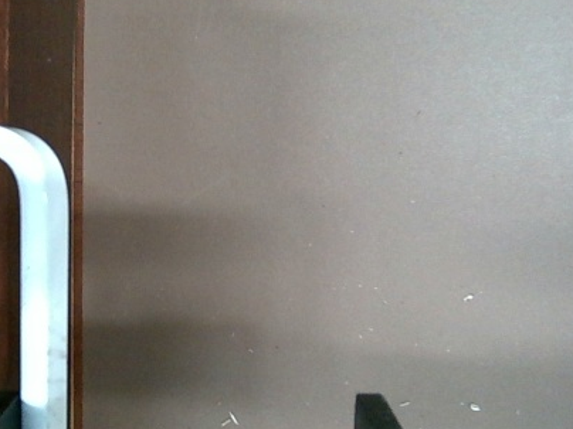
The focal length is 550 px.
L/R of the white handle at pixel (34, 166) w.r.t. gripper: Left
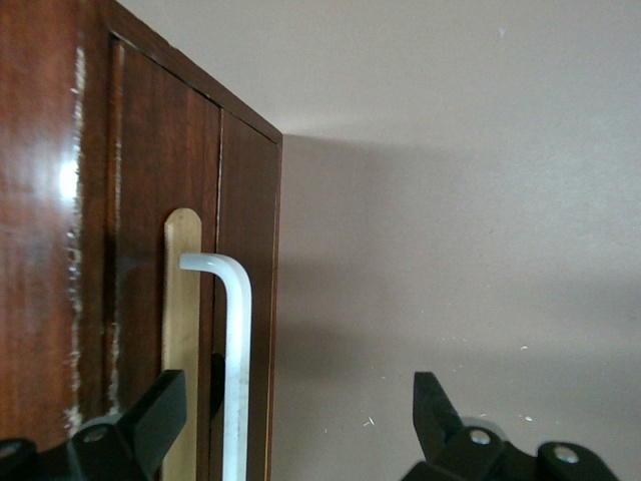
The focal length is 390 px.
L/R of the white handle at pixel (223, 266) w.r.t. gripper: Left
